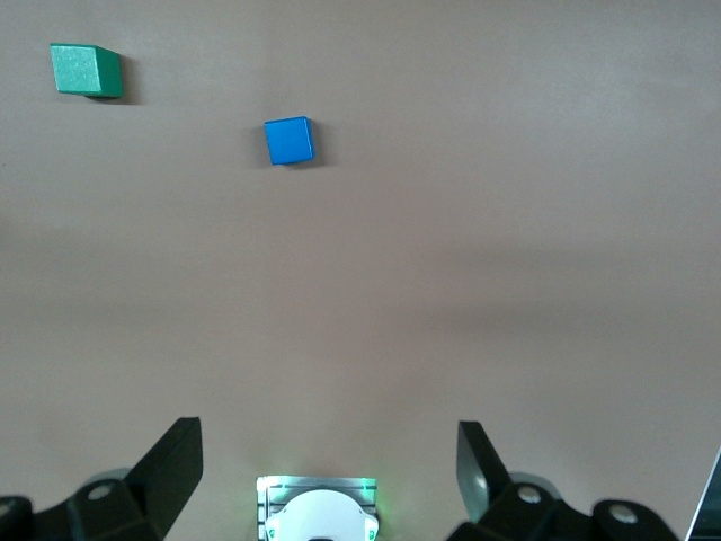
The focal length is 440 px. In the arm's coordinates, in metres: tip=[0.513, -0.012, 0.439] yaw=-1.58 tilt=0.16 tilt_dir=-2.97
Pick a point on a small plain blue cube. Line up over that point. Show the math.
Small plain blue cube: at (288, 135)
Spot straight below the gripper: (342, 228)
Gap right in the picture ~ -0.059 m
Gap up in the picture ~ 0.118 m
Picture right, in the arm's axes = (cos(yaw), sin(yaw)) = (cos(-1.58), sin(-1.58)) = (-0.009, -1.000)
Picture up, in the arm's axes = (-sin(yaw), cos(yaw)) = (1.000, -0.009)
Move = gap right * picture right + gap up * picture up = -0.059 * (-0.009, -1.000) + 0.118 * (1.000, -0.009) = (0.119, 0.058) m
Target = tip + move = (0.513, -0.012) + (0.119, 0.058) = (0.632, 0.046) m
Distance to move = sqrt(0.119**2 + 0.058**2) = 0.132 m
Lined up to begin with (within 0.02 m)? 0.132 >= 0.02, so no
